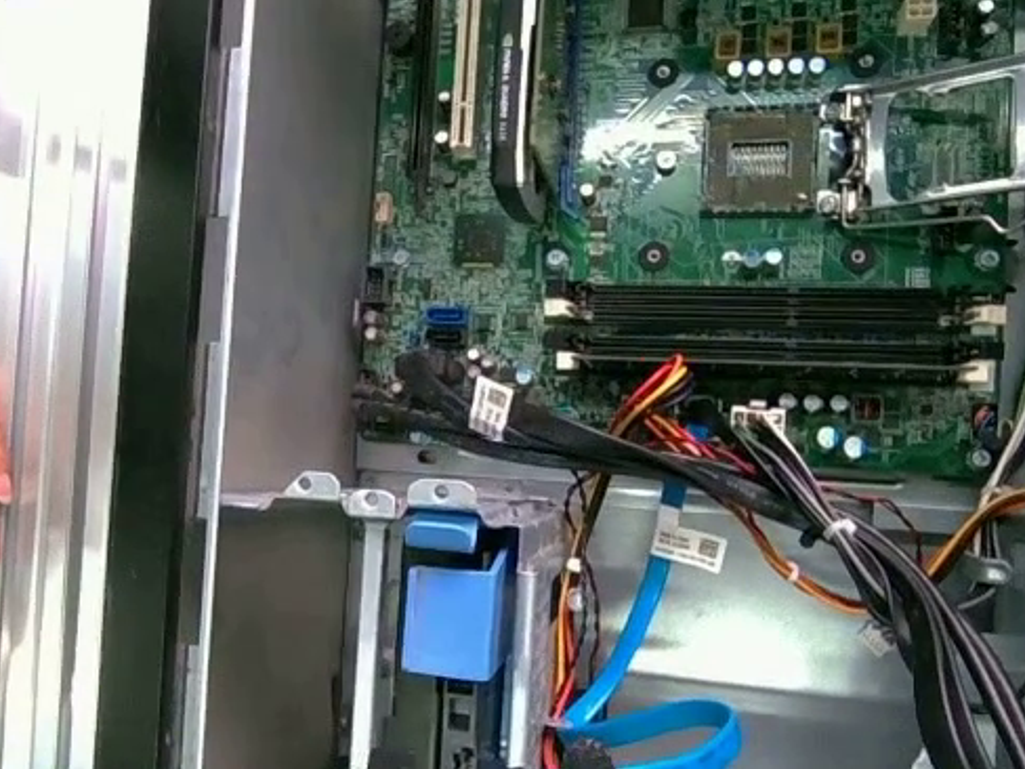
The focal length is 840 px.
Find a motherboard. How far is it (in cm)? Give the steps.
Position in the image: (717, 179)
Endpoints: (376, 182), (1013, 204)
Span in pixels = √((1013 - 376)² + (204 - 182)²) = 637 px
Real span ≈ 24.2 cm
Distance = focal length × real span / span in pixels = 840 × 24.2 / 637 = 31.9 cm
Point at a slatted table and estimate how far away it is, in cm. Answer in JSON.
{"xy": [26, 343], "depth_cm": 42.8}
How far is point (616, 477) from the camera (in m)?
0.344
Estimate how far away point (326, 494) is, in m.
0.211
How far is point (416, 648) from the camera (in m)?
0.203
